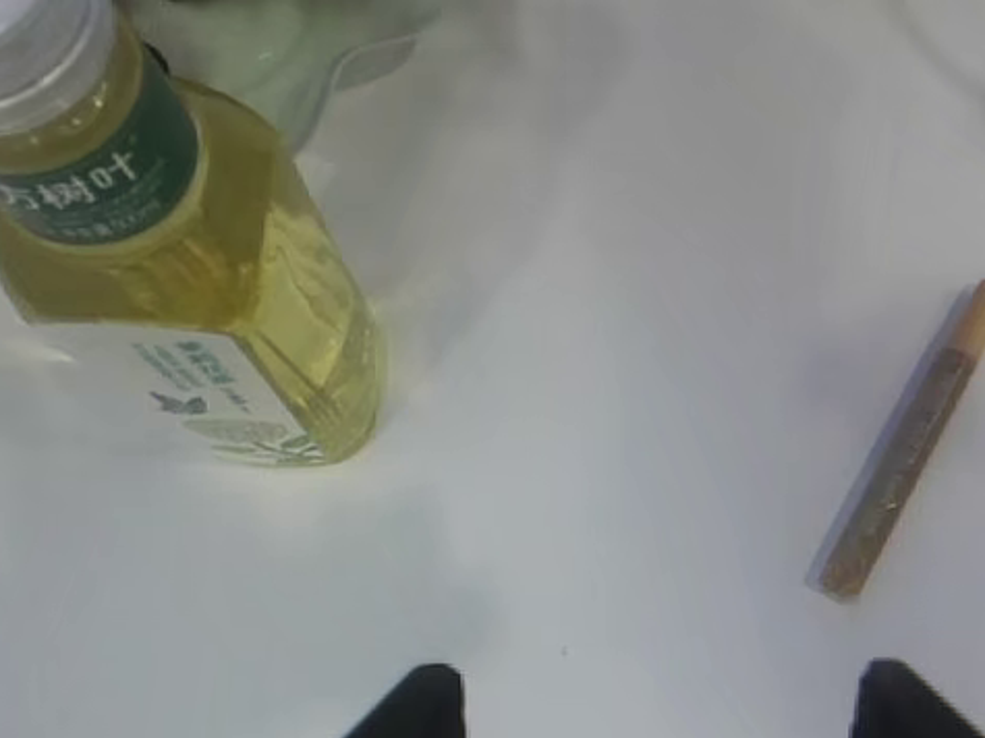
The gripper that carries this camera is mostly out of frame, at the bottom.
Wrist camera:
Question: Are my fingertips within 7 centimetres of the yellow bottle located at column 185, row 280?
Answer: no

